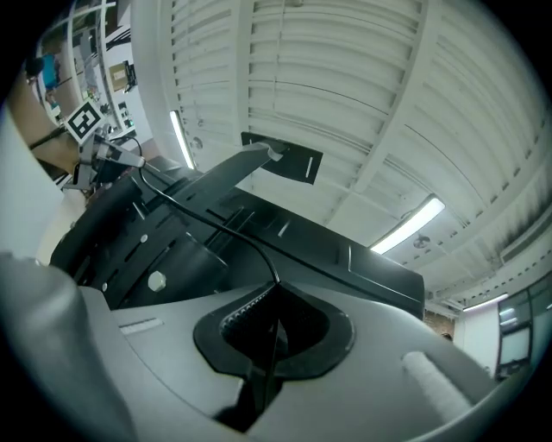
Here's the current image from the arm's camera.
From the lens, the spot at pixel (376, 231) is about 4.8 ft away.
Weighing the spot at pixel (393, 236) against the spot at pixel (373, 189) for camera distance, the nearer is the spot at pixel (393, 236).
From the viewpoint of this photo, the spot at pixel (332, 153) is 4.0 ft away.
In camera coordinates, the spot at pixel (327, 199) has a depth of 5.5 ft.
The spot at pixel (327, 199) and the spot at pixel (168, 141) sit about 10.7 ft from each other.
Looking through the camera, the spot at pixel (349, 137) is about 3.3 ft away.
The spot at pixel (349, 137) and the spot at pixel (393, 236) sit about 3.5 ft from each other.
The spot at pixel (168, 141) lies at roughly 6.4 ft from the camera.
